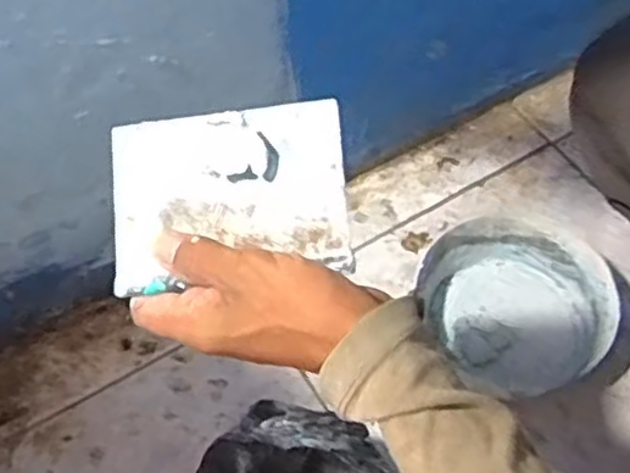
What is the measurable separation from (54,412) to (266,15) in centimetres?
43.7

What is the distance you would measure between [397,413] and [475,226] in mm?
496

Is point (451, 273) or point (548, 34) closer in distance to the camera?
point (451, 273)

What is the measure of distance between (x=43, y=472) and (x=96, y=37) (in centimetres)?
41.5

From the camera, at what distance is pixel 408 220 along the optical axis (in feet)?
2.902

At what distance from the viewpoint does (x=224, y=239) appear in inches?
15.43

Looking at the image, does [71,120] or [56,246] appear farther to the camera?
[56,246]

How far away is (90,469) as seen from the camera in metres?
0.739

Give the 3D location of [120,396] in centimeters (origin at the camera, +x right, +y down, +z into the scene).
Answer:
(-19.4, 15.9, 77.5)

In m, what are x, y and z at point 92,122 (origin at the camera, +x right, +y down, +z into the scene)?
(-0.182, -0.093, 0.637)

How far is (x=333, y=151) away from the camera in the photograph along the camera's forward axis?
39.3cm

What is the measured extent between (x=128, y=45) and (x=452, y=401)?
0.400m

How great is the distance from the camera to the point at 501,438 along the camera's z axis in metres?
0.339

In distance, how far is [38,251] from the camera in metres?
0.723

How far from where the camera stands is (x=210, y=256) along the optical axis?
1.199ft

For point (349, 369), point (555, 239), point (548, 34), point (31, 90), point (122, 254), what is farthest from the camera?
point (548, 34)

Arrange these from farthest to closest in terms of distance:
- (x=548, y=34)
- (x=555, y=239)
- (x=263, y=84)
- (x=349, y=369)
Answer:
(x=548, y=34) → (x=555, y=239) → (x=263, y=84) → (x=349, y=369)

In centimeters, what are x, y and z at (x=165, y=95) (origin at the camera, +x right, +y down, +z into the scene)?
(-12.5, -11.7, 65.0)

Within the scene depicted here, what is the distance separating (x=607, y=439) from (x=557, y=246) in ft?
0.627

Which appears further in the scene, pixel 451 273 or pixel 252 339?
pixel 451 273

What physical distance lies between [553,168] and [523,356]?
0.830 ft

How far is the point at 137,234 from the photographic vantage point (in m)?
0.398

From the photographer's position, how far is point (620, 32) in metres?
0.601
